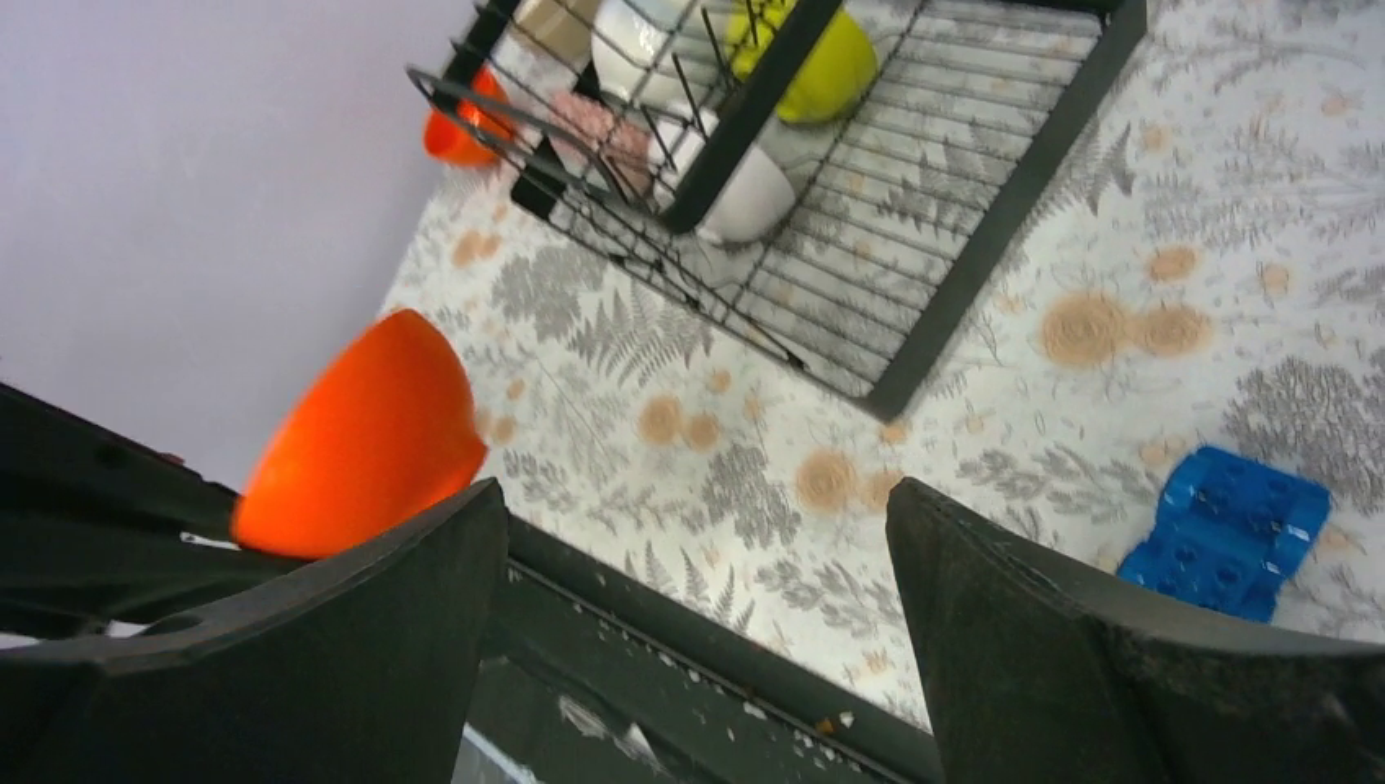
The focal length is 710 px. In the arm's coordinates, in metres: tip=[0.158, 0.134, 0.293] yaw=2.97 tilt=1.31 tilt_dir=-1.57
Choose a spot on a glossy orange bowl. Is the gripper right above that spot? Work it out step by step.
Glossy orange bowl: at (378, 448)
Where the gripper would land: (1005, 604)
Offset right in the image ≈ -0.145 m
Offset up in the image ≈ 0.038 m
Image right, in the arm's axes = (cos(yaw), sin(yaw)) = (cos(2.97), sin(2.97)) = (-0.985, 0.171)
Image up, in the arm's axes = (-sin(yaw), cos(yaw)) = (-0.171, -0.985)
Move = offset right × image right + offset up × image up = -0.145 × (-0.985, 0.171) + 0.038 × (-0.171, -0.985) = (0.136, -0.062) m
Target = tip + move = (0.158, 0.134) + (0.136, -0.062) = (0.294, 0.072) m
Length of the move = √(0.136² + (-0.062)²) = 0.149 m
Lined up (within 0.02 m)? 0.149 ≥ 0.02, so no
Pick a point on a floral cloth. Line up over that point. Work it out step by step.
Floral cloth: at (1175, 325)
Where the gripper would land: (1005, 604)
Offset right in the image ≈ 0.106 m
Offset up in the image ≈ 0.134 m
Image right, in the arm's axes = (cos(yaw), sin(yaw)) = (cos(2.97), sin(2.97)) = (-0.985, 0.171)
Image up, in the arm's axes = (-sin(yaw), cos(yaw)) = (-0.171, -0.985)
Move = offset right × image right + offset up × image up = 0.106 × (-0.985, 0.171) + 0.134 × (-0.171, -0.985) = (-0.127, -0.114) m
Target = tip + move = (0.158, 0.134) + (-0.127, -0.114) = (0.031, 0.020) m
Length of the move = √((-0.127)² + (-0.114)²) = 0.171 m
Lined up before the move (within 0.02 m)? 0.171 ≥ 0.02, so no
